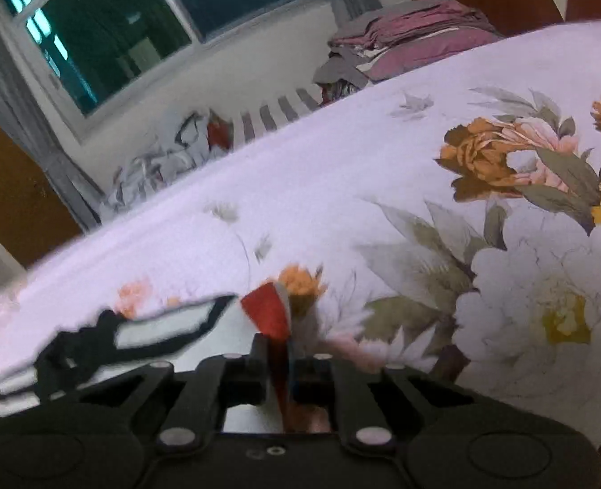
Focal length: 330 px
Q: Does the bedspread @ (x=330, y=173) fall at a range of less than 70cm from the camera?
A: yes
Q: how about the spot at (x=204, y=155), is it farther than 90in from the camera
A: no
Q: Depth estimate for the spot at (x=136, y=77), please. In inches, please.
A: 60.4in from the camera.
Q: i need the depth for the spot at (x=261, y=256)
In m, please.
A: Looks like 0.259m.
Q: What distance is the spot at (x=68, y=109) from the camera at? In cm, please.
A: I'd estimate 150.6cm.
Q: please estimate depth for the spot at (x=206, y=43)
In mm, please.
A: 1482mm, roughly.
